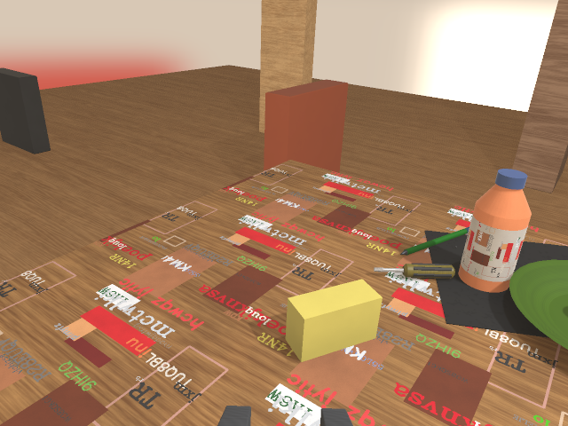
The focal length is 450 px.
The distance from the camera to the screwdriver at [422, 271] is 0.54 meters.
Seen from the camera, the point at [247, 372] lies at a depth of 0.41 meters.
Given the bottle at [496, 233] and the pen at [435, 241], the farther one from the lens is the pen.
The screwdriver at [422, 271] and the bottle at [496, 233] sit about 0.09 meters from each other.
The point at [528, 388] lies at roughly 0.40 meters from the camera.
